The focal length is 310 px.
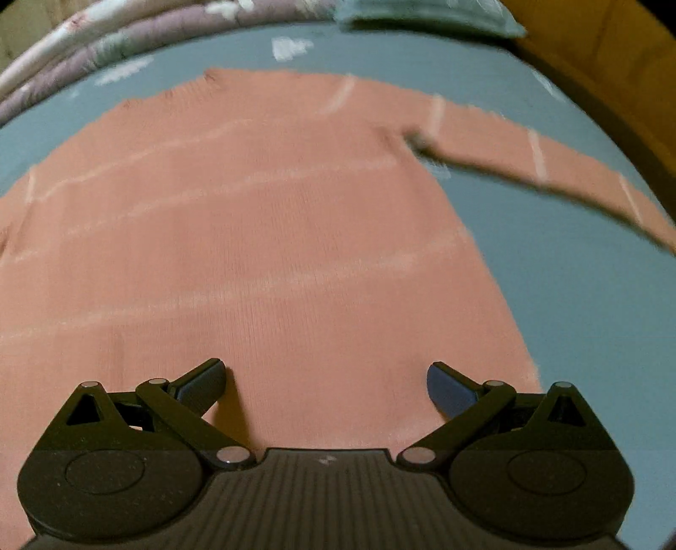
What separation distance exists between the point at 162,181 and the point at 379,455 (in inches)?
9.80

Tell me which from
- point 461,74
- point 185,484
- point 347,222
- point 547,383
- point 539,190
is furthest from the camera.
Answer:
point 461,74

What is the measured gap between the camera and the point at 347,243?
18.3 centimetres

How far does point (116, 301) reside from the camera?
164mm

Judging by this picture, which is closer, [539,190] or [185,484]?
[185,484]

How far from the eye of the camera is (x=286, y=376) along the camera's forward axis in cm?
14.6

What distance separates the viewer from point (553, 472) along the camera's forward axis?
42mm

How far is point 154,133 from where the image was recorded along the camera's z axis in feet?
0.856

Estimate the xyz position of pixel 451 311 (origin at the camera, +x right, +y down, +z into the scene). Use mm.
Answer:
(65, 10, 160)

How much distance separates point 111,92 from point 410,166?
550mm

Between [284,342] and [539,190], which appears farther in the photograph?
[539,190]

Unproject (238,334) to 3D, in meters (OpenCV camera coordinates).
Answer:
(-0.047, 0.022, 0.156)

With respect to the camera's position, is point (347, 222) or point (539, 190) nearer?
point (347, 222)

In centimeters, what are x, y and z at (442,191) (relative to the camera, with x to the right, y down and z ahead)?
(8.5, -7.6, 21.7)

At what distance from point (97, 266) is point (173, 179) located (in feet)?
0.298

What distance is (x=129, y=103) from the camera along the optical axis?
30.2 centimetres

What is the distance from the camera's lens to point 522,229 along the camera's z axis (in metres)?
0.198

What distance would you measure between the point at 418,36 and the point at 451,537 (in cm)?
73.7

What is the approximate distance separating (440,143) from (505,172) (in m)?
0.061

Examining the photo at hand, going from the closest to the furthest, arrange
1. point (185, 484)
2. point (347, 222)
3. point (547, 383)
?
1. point (185, 484)
2. point (547, 383)
3. point (347, 222)

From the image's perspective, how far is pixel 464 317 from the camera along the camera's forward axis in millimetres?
157

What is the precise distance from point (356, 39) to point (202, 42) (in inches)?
13.67

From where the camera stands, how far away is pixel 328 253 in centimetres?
18.0
